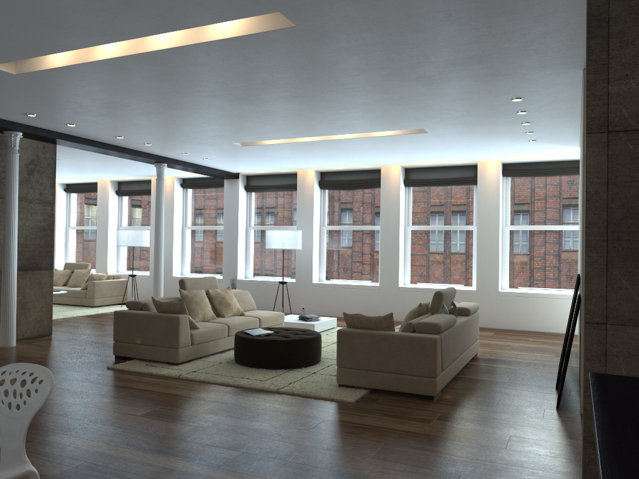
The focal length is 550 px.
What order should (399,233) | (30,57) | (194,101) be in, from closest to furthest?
(30,57), (194,101), (399,233)

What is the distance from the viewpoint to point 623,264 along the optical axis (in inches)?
113

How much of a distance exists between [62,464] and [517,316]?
26.4 ft

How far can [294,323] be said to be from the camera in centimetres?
894

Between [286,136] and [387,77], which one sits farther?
[286,136]

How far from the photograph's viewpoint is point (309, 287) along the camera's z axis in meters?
11.4

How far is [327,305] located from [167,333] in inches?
206

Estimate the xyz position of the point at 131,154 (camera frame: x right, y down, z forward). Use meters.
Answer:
(-3.14, -1.42, 9.25)

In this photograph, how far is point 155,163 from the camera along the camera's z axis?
10.1m

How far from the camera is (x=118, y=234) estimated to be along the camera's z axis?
1206cm

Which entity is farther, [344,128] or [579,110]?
[344,128]

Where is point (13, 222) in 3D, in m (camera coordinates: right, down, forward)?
(-4.12, -0.22, 7.45)

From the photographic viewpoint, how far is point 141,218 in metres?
13.8

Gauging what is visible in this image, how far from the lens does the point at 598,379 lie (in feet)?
6.58

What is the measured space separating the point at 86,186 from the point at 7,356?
28.1ft

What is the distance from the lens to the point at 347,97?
5.87 metres

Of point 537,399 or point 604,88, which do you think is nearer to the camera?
point 604,88

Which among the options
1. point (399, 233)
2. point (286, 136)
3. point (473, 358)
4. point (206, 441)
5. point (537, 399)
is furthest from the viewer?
point (399, 233)

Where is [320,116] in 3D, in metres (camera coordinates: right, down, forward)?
(0.01, -1.50, 6.73)

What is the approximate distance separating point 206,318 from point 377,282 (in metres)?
4.61

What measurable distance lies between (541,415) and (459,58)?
3101 mm

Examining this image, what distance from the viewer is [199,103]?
623 centimetres

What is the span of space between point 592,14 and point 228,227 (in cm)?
1002
